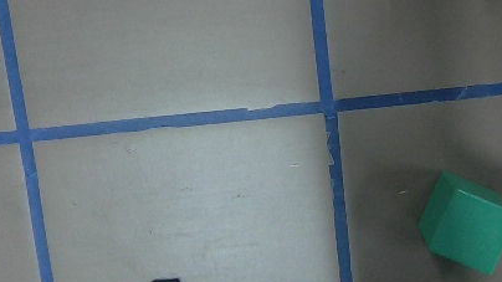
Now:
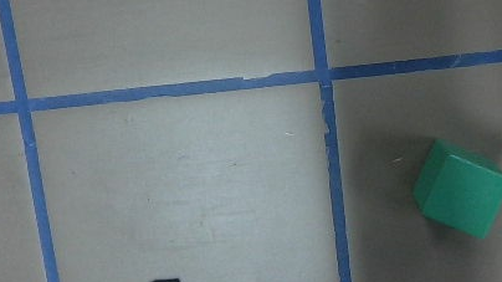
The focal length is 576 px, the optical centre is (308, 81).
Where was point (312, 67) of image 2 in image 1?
[317, 98]
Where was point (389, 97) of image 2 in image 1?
[395, 129]
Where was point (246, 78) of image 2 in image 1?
[250, 109]
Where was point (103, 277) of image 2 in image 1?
out of view
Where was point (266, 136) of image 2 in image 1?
[270, 167]
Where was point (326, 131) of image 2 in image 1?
[330, 162]
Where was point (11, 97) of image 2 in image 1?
[13, 127]
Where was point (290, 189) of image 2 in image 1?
[294, 221]
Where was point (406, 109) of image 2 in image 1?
[412, 141]
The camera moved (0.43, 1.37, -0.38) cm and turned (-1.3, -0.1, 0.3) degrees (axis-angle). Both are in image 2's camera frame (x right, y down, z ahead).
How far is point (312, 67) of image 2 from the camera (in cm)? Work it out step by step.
Match in image 1: (317, 98)
Lens distortion: small
With the camera's turn undone = (317, 98) rotated by (1.3, 0.1, -0.3) degrees = (318, 85)
Disparity in y = 85 - 67 = 18 px
Pixels from centre = 85 - 81 = 4 px
Depth = (focal length * move down - pixels from centre * move ahead) / disparity = (576 * 1.37 - 4 * (-0.38)) / 18 = (789.12 - (-1.52)) / 18 = 790.64 / 18 = 43.9 cm
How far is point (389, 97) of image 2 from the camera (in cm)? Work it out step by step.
Match in image 1: (395, 129)
Lens distortion: small
With the camera's turn undone = (395, 129) rotated by (1.3, 0.1, -0.3) degrees = (396, 115)
Disparity in y = 115 - 97 = 18 px
Pixels from centre = 115 - 81 = 34 px
Depth = (focal length * move down - pixels from centre * move ahead) / disparity = (576 * 1.37 - 34 * (-0.38)) / 18 = (789.12 - (-12.92)) / 18 = 802.04 / 18 = 44.6 cm
